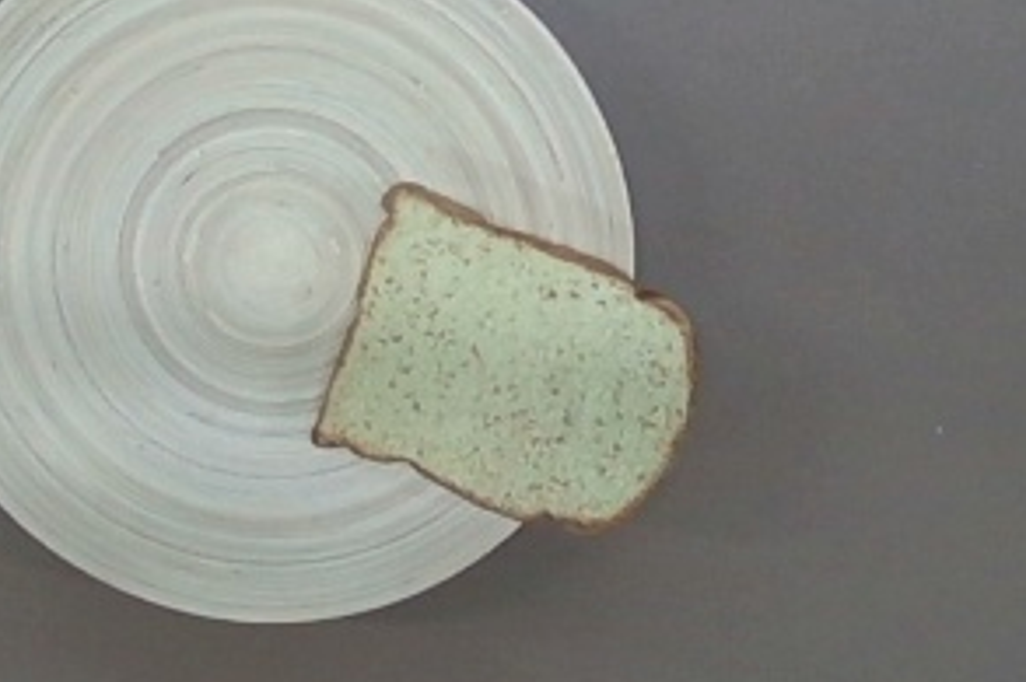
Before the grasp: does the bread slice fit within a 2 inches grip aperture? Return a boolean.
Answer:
false
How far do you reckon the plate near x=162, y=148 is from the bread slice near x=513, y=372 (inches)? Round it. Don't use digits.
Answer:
seven inches
